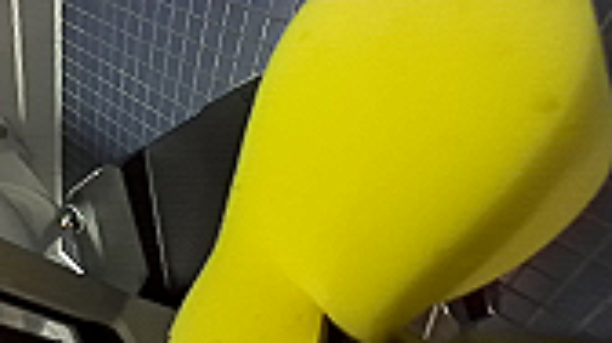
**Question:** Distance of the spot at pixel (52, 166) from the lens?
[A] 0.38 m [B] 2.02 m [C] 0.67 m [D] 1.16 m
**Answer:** D

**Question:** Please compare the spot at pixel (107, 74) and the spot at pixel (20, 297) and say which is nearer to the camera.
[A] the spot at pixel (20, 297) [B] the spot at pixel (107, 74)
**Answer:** A

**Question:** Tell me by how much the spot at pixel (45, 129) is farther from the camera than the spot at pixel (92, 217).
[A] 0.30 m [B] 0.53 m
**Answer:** B

